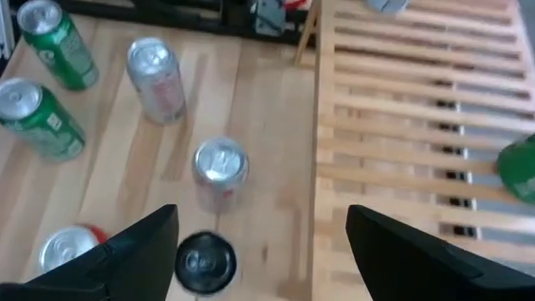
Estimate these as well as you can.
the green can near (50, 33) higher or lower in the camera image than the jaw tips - Higher.
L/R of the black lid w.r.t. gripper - Left.
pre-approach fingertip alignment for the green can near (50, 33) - 251 millimeters to the left, 79 millimeters up.
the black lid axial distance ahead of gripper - 123 millimeters.
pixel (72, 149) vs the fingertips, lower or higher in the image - Higher.
